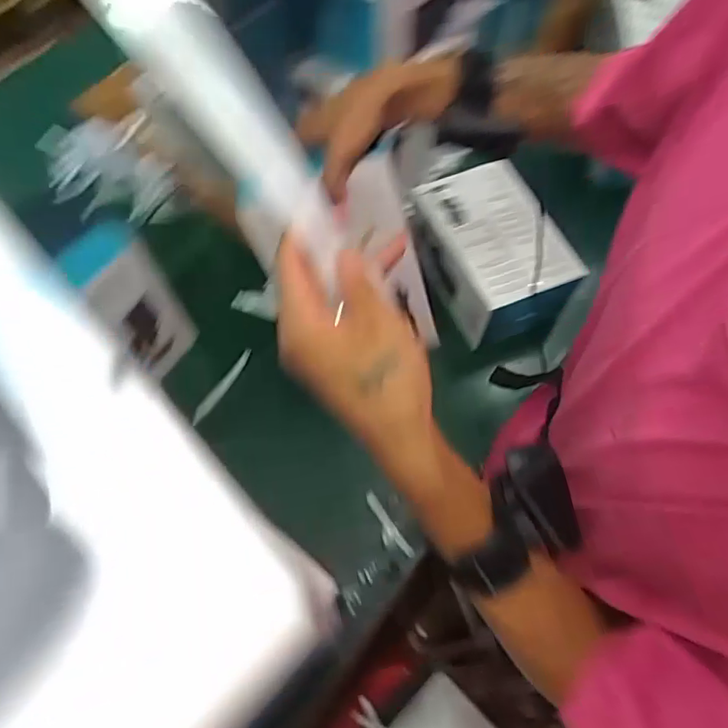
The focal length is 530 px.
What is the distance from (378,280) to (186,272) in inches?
23.46

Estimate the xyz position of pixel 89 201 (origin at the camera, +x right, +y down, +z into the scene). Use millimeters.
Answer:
(-477, -281, 912)

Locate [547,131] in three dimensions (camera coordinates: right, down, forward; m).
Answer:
(0.159, -0.201, 0.454)

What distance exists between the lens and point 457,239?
727 mm

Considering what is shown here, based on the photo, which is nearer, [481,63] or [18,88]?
[481,63]

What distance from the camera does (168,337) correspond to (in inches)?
27.66

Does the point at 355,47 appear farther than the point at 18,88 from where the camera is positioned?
No

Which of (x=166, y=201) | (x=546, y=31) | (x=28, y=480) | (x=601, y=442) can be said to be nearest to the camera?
(x=28, y=480)

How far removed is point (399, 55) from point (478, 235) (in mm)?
249

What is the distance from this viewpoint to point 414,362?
280 millimetres

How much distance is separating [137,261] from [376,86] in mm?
319

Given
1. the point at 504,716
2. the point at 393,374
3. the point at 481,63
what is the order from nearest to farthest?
the point at 393,374 < the point at 481,63 < the point at 504,716

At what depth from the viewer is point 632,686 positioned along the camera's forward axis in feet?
0.84

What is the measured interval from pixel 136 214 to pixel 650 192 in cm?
82.0

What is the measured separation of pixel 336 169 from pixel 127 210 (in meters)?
0.59

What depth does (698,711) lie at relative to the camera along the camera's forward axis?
0.750 ft

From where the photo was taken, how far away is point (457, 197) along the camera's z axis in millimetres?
760

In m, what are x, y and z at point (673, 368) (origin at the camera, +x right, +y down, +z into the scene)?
(0.160, 0.002, 0.272)

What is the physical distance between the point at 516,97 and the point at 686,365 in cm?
29.4

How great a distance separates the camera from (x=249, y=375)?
755mm

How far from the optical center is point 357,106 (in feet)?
1.49

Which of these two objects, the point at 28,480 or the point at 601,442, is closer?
the point at 28,480

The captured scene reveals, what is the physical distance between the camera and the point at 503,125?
1.474 ft
